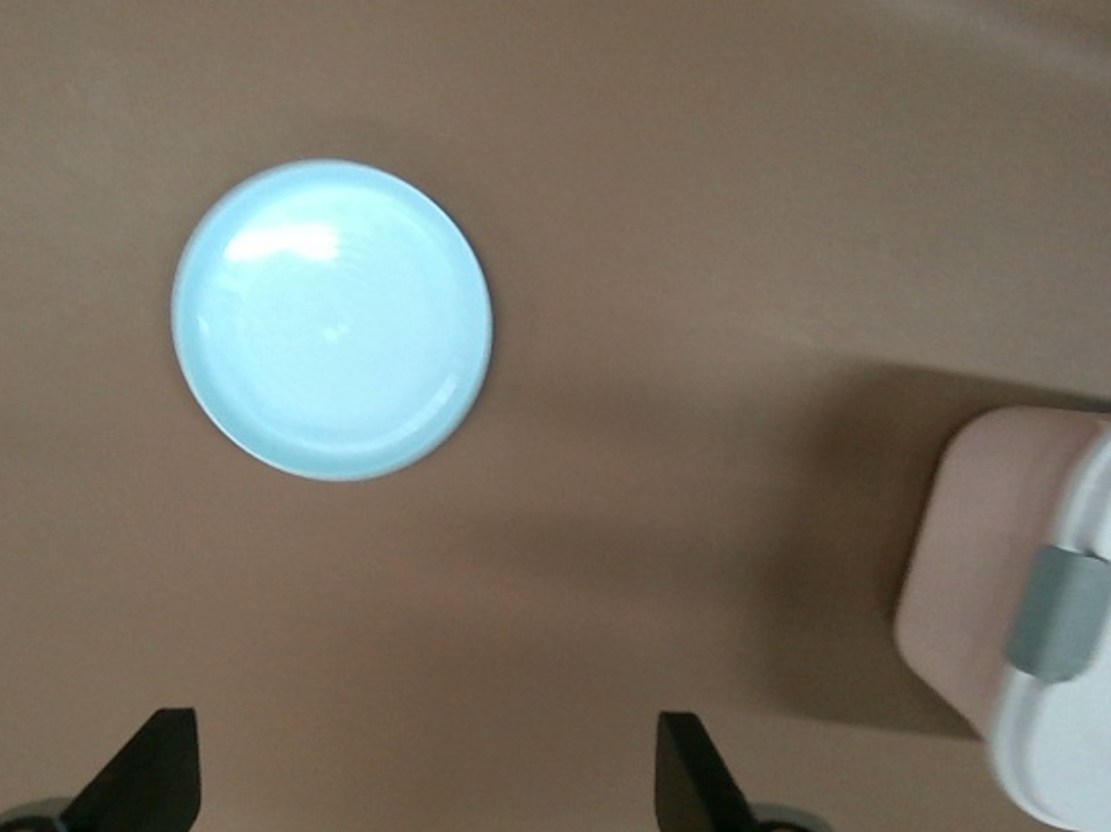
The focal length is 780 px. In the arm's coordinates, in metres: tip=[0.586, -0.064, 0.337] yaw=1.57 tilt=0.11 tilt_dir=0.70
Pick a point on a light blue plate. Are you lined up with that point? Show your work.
Light blue plate: at (333, 307)
Where the gripper would land: (421, 469)
Error right in the image: about -0.049 m
Error up in the image: about 0.103 m
Image right, in the arm's axes = (cos(yaw), sin(yaw)) = (cos(1.57), sin(1.57)) = (0.001, 1.000)
Image up, in the arm's axes = (-sin(yaw), cos(yaw)) = (-1.000, 0.001)
Move = error right * image right + error up * image up = -0.049 * (0.001, 1.000) + 0.103 * (-1.000, 0.001) = (-0.103, -0.049) m
Goal = tip + move = (0.586, -0.064) + (-0.103, -0.049) = (0.483, -0.113) m
Distance to move = sqrt((-0.103)^2 + (-0.049)^2) = 0.114 m
Lined up (within 0.02 m)? 0.114 >= 0.02, so no
